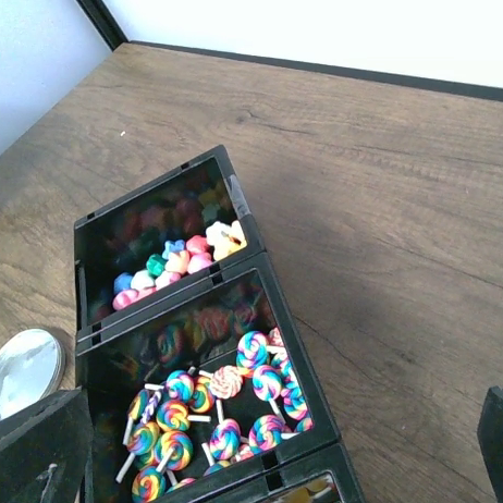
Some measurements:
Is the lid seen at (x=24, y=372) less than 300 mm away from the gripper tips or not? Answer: No
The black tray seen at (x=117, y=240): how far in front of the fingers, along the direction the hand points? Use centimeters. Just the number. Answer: 27.1
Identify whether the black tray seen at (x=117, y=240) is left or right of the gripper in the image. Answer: left
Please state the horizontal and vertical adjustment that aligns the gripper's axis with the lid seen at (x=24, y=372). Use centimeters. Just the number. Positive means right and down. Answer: -23.5, 18.2
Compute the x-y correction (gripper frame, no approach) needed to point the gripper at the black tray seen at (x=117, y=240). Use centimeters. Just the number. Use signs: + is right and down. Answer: -14.6, 6.9
